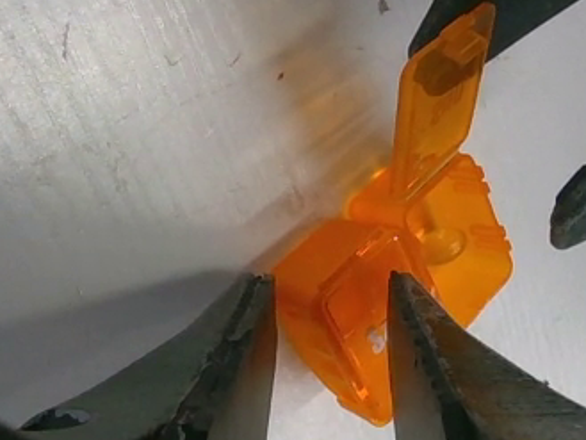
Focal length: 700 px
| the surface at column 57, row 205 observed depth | 130 millimeters |
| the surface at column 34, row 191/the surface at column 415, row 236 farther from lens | the surface at column 415, row 236 |
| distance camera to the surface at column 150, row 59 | 136 millimeters |
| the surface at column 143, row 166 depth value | 139 millimeters |
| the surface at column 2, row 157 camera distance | 123 millimeters |
